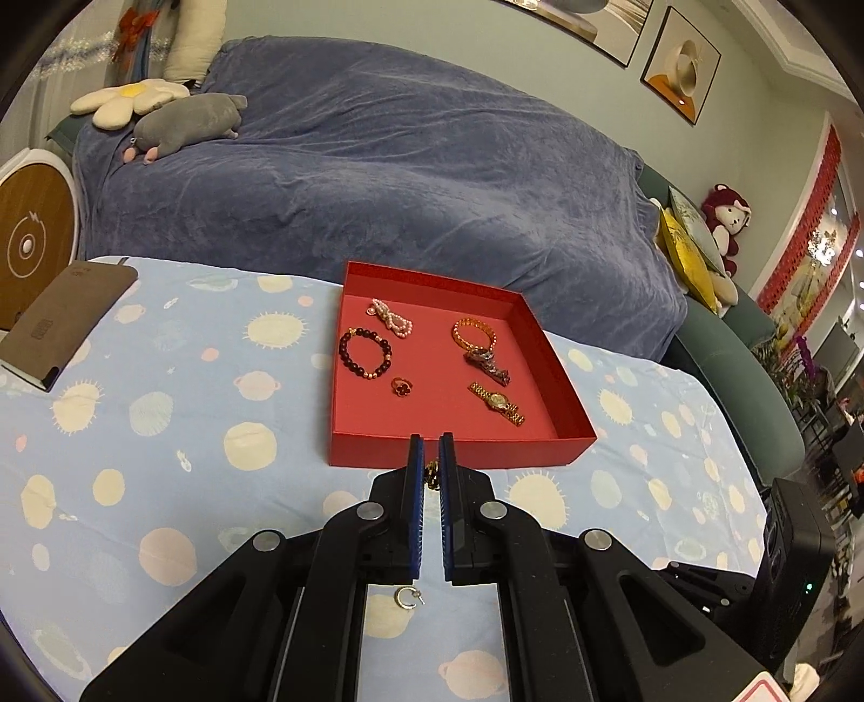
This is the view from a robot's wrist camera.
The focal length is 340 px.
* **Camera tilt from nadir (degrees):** 50 deg
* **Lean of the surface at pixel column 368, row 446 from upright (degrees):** 1 deg
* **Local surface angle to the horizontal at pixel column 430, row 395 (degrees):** 1 deg
